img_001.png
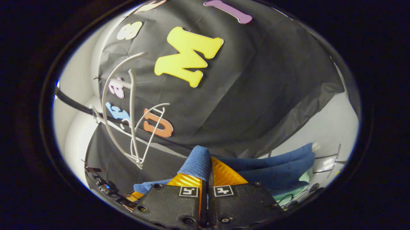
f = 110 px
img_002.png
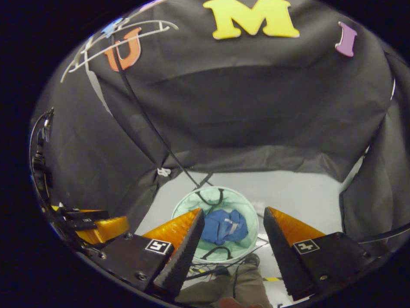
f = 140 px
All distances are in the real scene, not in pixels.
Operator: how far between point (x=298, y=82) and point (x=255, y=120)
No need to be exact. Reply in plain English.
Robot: The straight-line distance between point (x=298, y=82) and point (x=255, y=120) is 36 centimetres.
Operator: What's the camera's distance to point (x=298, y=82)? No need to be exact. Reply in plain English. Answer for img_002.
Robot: The distance between the camera and point (x=298, y=82) comes out to 46 centimetres.
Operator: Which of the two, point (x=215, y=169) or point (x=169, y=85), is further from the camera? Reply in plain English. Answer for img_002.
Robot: Seen from the camera, of point (x=215, y=169) and point (x=169, y=85) the further one is point (x=215, y=169).
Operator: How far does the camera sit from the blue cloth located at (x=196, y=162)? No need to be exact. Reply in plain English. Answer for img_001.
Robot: The distance from the camera to the blue cloth located at (x=196, y=162) is 11 centimetres.
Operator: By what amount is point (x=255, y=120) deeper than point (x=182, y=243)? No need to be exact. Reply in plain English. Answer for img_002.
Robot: Point (x=255, y=120) is farther from the camera than point (x=182, y=243) by 67 centimetres.
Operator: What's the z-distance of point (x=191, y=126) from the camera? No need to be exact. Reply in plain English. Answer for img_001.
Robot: From the lens, point (x=191, y=126) is about 76 centimetres away.
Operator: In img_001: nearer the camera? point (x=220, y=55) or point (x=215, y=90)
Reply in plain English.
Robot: Between point (x=220, y=55) and point (x=215, y=90), the one closer to the camera is point (x=220, y=55).
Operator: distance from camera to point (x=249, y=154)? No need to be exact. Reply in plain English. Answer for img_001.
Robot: Point (x=249, y=154) appears at a camera distance of 116 centimetres.
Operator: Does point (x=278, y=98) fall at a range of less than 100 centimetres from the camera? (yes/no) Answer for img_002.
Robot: Yes
